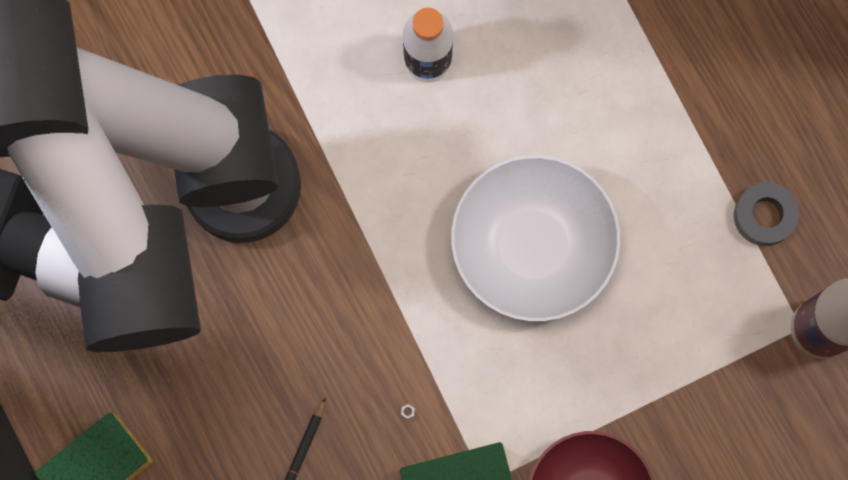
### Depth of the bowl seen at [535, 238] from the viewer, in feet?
~5.4 ft

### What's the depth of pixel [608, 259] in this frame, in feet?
~5.3 ft

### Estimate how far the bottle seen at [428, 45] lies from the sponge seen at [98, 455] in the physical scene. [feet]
~1.7 ft

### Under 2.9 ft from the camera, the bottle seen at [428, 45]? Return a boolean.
false

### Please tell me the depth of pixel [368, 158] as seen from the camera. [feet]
~5.5 ft

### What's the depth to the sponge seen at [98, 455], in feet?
~5.2 ft

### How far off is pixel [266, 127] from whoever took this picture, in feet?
~4.9 ft

